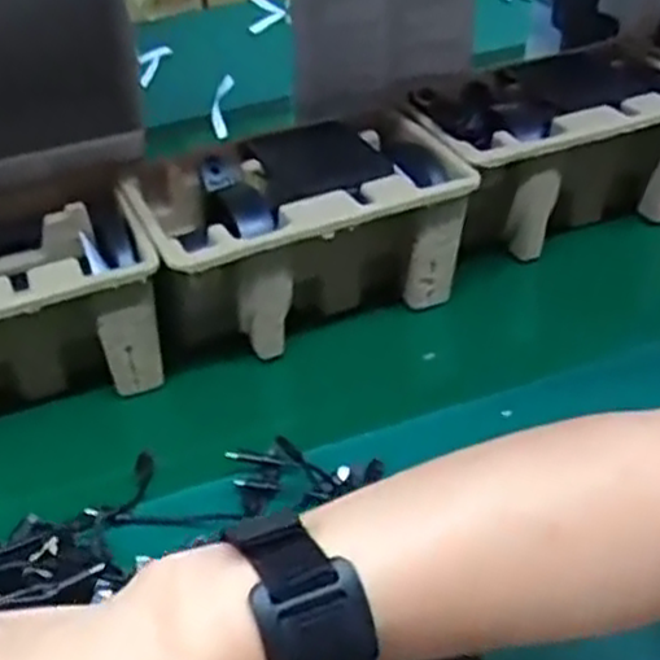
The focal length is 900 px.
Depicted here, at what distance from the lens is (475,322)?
72.6 centimetres

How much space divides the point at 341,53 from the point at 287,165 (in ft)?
0.55

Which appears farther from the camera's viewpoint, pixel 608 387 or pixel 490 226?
pixel 490 226

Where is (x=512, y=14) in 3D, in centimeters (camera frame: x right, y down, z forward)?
(22.7, -39.2, 113.6)

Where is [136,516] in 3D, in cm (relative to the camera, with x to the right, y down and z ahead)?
(-11.3, 11.0, 51.9)

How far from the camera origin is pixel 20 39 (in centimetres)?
59.8

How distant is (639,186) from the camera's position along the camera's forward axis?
76.5 centimetres

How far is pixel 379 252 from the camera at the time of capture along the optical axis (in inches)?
24.95

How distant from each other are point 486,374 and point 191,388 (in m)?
0.24

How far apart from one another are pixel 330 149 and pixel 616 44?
28.8 cm

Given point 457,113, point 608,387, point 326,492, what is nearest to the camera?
point 326,492

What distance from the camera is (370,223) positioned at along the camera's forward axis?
603mm

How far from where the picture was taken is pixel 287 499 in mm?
522

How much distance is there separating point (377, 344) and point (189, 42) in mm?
620

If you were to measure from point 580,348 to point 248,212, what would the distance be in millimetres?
313

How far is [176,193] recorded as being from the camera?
0.65 metres

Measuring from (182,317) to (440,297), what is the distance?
0.20m

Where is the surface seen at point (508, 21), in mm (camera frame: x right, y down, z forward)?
(217, -376, 1113)

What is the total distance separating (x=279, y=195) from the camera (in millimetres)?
629

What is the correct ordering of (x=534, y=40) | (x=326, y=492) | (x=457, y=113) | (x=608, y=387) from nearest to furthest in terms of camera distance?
(x=326, y=492), (x=608, y=387), (x=457, y=113), (x=534, y=40)

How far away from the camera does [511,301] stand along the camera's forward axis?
73.7cm

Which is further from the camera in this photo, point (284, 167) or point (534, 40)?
point (534, 40)

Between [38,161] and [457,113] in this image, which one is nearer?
[38,161]
